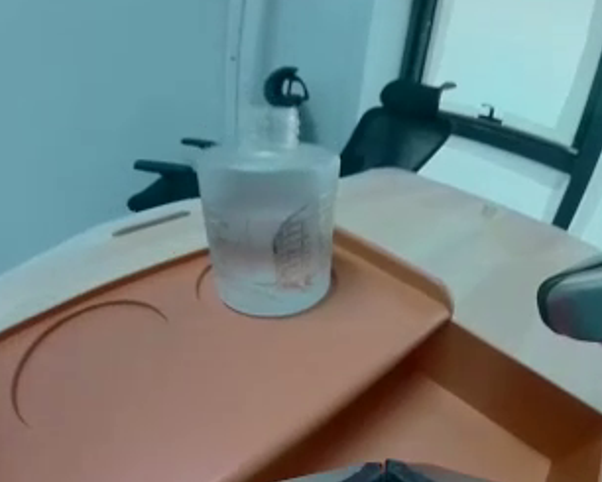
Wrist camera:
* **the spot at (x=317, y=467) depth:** 0.13 meters.
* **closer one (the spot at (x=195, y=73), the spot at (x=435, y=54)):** The spot at (x=435, y=54).
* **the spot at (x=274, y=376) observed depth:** 0.11 meters.
